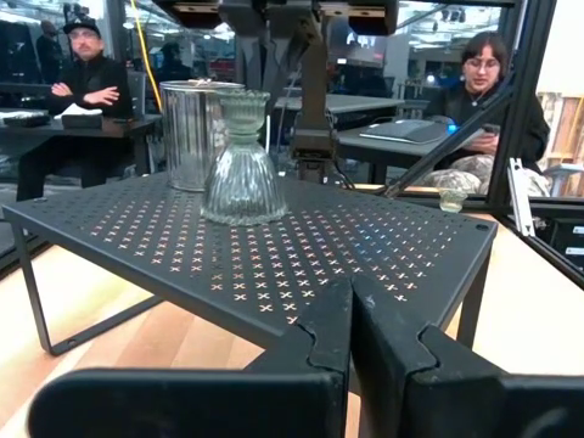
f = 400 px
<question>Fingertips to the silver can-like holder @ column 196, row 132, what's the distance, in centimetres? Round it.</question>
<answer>28</answer>
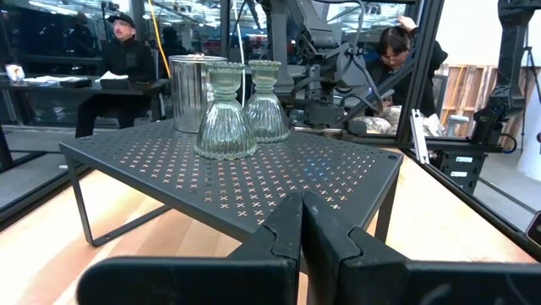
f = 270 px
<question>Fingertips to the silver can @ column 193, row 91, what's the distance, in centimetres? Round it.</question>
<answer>27</answer>
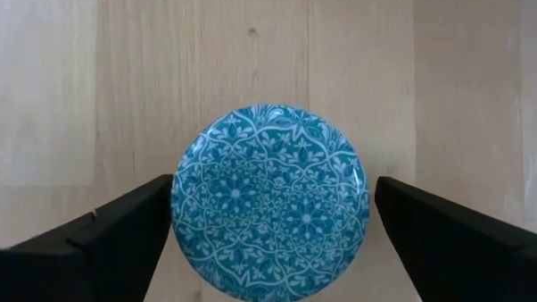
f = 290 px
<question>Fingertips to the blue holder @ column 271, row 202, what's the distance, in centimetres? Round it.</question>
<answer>2</answer>
